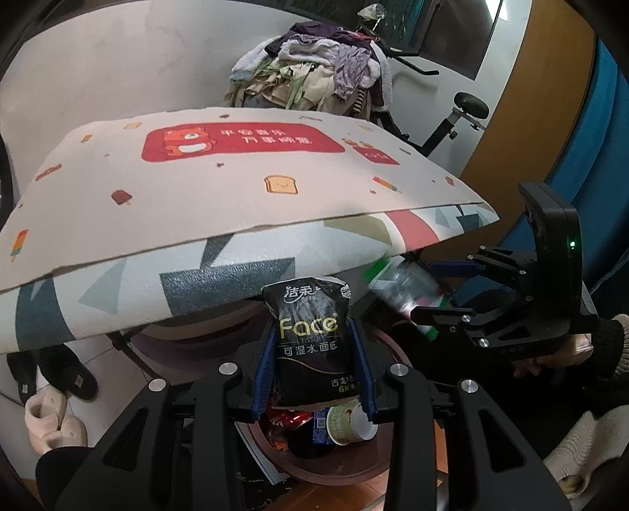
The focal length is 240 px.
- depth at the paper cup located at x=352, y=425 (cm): 31.7
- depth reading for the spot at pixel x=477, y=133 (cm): 103.2
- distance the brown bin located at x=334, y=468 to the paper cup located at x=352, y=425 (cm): 10.0
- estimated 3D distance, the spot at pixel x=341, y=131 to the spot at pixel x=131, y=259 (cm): 55.7
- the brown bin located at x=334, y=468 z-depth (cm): 30.1
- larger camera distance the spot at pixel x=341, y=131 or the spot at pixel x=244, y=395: spot at pixel x=341, y=131
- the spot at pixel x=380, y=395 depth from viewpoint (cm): 6.9
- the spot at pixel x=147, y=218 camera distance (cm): 19.9
